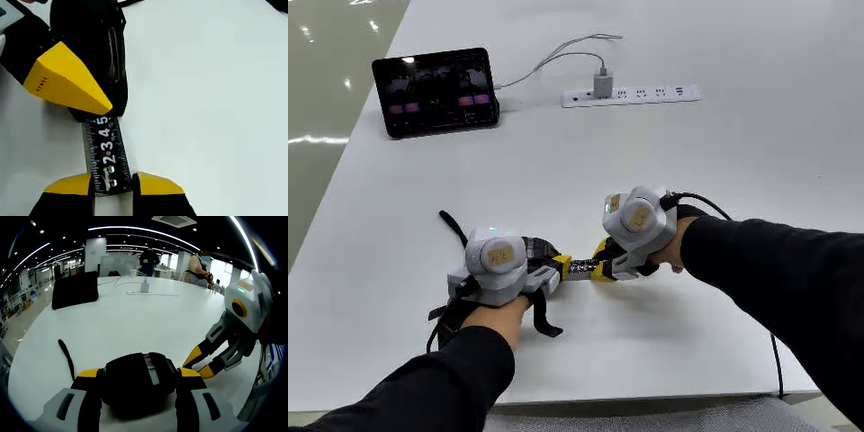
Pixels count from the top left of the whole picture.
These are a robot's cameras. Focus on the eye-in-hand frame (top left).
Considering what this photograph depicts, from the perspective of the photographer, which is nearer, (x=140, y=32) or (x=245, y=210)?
(x=245, y=210)

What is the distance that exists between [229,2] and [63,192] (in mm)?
321

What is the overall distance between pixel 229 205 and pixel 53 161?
13.3 centimetres

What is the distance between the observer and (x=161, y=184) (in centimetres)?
9.9

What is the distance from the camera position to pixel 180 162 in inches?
5.68

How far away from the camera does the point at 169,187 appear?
0.096m

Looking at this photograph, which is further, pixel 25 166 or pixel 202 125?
pixel 202 125

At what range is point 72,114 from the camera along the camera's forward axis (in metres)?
0.150

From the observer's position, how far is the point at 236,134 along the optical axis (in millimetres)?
158

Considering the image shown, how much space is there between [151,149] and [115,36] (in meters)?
0.084

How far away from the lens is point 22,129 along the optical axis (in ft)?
0.471

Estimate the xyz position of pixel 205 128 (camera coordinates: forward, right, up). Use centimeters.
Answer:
(15.9, 5.0, -1.7)

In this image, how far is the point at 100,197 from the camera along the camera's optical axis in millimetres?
127

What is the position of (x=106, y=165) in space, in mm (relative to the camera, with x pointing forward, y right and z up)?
(115, -21, -35)

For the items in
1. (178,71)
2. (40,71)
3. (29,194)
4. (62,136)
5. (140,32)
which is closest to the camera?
(40,71)

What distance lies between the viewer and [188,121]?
0.161 metres

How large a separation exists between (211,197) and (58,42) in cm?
14.1
